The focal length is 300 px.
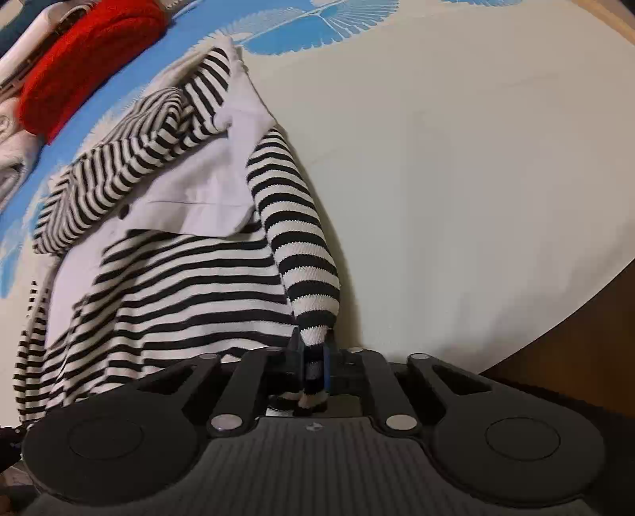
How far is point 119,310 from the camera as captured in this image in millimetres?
237

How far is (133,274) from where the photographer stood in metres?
0.244

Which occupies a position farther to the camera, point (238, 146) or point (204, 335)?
point (238, 146)

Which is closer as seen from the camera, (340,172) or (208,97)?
(340,172)

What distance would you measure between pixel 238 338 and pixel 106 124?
1.930 feet

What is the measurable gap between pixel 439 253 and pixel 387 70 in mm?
213

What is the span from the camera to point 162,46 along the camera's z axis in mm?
555

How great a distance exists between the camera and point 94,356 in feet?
0.747

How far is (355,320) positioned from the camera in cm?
18.4

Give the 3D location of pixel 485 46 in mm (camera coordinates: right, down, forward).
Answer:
(203, -260, 238)

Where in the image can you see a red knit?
[83,79]

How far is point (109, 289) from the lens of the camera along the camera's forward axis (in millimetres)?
235

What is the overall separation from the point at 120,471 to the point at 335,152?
0.245 meters

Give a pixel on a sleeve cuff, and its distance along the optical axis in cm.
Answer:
(316, 330), 12.5 cm

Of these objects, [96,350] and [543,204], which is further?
[96,350]

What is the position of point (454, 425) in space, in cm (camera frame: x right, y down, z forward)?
(3.0, 3.4, 5.2)

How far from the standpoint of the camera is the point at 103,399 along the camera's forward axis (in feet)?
0.173

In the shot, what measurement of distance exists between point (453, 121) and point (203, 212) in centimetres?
23.2

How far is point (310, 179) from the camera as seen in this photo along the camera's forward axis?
232 millimetres
